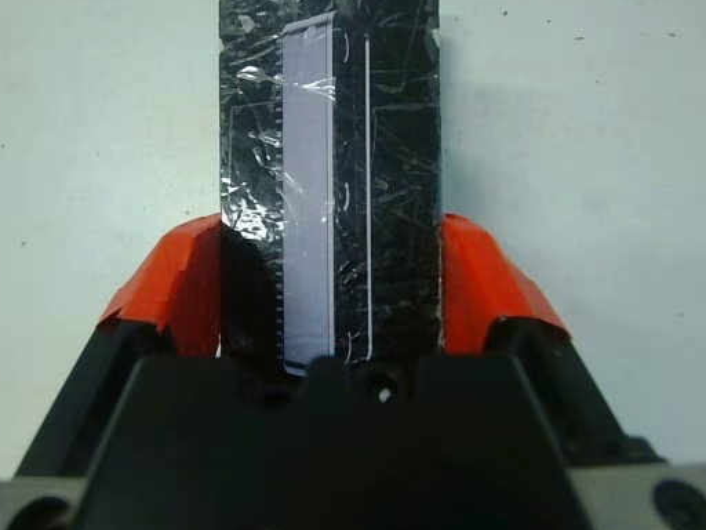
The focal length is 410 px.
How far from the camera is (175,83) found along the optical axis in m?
0.182

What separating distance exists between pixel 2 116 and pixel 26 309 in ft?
0.312

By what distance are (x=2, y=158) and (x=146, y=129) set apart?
0.072 metres

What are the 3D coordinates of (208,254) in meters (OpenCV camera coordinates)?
(-0.038, -0.003, 0.108)

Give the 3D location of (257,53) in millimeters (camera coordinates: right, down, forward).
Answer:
(-28, -61, 119)

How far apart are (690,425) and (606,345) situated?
0.035m

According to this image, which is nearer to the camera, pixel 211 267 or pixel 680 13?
pixel 211 267

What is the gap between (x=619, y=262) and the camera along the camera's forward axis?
15.8cm

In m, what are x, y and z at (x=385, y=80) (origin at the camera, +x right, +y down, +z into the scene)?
(0.009, -0.050, 0.114)

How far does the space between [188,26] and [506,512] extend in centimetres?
21.8

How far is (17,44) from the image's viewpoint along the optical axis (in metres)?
0.191

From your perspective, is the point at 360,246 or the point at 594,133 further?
the point at 594,133

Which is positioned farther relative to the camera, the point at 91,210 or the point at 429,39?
the point at 91,210

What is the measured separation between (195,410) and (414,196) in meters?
0.079

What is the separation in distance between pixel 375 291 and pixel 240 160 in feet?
0.177

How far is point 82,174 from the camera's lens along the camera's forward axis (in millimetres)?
177

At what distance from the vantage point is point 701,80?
0.173 meters

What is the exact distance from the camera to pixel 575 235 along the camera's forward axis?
6.34 inches

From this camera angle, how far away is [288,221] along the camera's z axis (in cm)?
11.3

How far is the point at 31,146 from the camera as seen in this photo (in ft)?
0.593

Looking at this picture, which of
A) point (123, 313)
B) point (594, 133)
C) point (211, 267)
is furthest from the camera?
point (594, 133)

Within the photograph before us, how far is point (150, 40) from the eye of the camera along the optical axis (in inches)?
7.36

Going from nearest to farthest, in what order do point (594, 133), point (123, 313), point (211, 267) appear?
1. point (123, 313)
2. point (211, 267)
3. point (594, 133)
